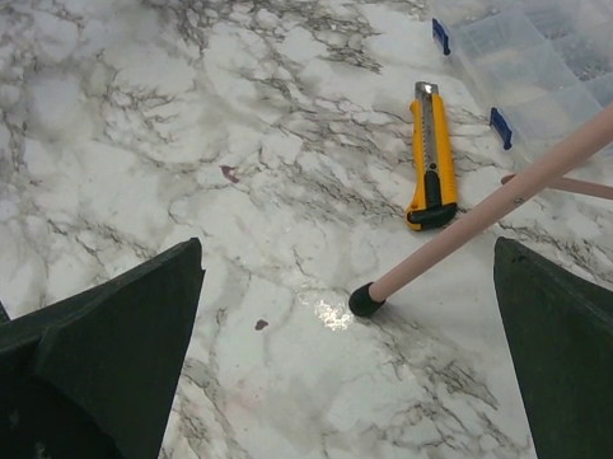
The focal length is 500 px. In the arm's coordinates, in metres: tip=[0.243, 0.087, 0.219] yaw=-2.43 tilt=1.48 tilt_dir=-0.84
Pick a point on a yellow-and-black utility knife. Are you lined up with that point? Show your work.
Yellow-and-black utility knife: pixel (433, 207)
Going straight down, the gripper lands at: (407, 400)
Offset right in the image ≈ 0.027 m
Offset up in the image ≈ 0.130 m
Image right, in the arm's axes = (cos(yaw), sin(yaw)) = (cos(-2.43), sin(-2.43)) = (-0.757, -0.653)
Image up, in the arm's axes = (-sin(yaw), cos(yaw)) = (0.653, -0.757)
Move = offset right × image right + offset up × image up = 0.027 × (-0.757, -0.653) + 0.130 × (0.653, -0.757) = (0.064, -0.116) m
Target = tip + move = (0.243, 0.087) + (0.064, -0.116) = (0.307, -0.029) m
Distance to move = √(0.064² + (-0.116)²) = 0.132 m
Lined up (within 0.02 m)? 0.132 ≥ 0.02, so no
